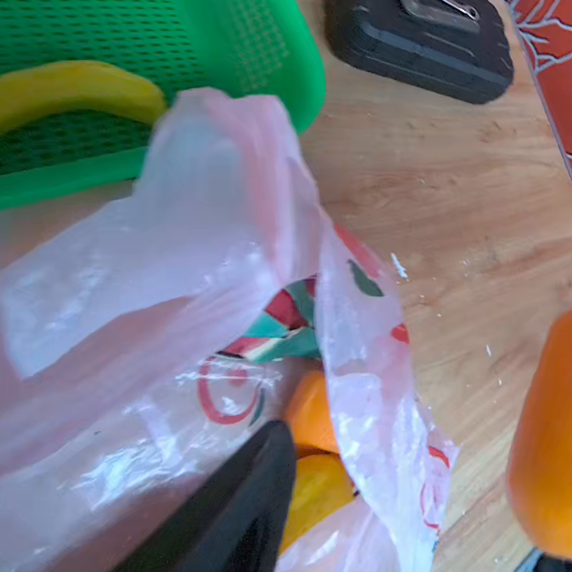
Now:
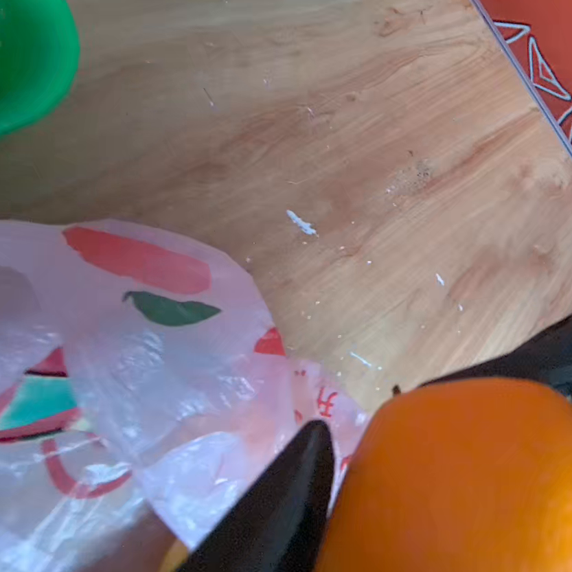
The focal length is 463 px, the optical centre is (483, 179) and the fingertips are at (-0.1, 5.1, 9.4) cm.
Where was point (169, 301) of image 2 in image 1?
[363, 276]
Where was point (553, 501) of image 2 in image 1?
out of view
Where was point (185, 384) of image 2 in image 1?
[360, 334]
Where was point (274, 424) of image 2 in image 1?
[398, 389]
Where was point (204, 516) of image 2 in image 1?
[354, 430]
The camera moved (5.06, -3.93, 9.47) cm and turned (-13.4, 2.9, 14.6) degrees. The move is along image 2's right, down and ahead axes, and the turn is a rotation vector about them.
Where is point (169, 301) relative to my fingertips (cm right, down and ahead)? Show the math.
Match in image 1: (363, 276)
Lens distortion: small
Corrected for the turn = (363, 276) rotated by (13.4, -2.9, -14.6) degrees = (356, 197)
Disparity in x = 356 - 169 = 187 px
Pixels from centre = 356 - 483 = -127 px
Depth = (focal length * move right - pixels from centre * move ahead) / disparity = (463 * 5.06 - (-127) * 9.47) / 187 = (2342.78 - (-1202.69)) / 187 = 3545.47 / 187 = 19.0 cm
Right of the camera ≈ -12.9 cm
Down from the camera ≈ 4.7 cm
From the fingertips = (right, down, depth) - fingertips = (-12.9, 4.7, 19.0) - (-0.1, 5.1, 9.4) = (-12.8, -0.4, 9.6) cm
If I closed now, would that point be between the fingertips? no
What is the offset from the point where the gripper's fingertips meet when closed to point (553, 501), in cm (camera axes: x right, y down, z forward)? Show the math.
Match in image 1: out of view, so can't triangulate
Estimated depth ≈ 7.6 cm
Right of the camera ≈ 1.2 cm
Down from the camera ≈ 5.0 cm
From the fingertips = (right, down, depth) - fingertips = (1.2, 5.0, 7.6) - (-0.1, 5.1, 9.4) = (1.3, -0.1, -1.8) cm
If I closed now, would that point be between the fingertips? yes
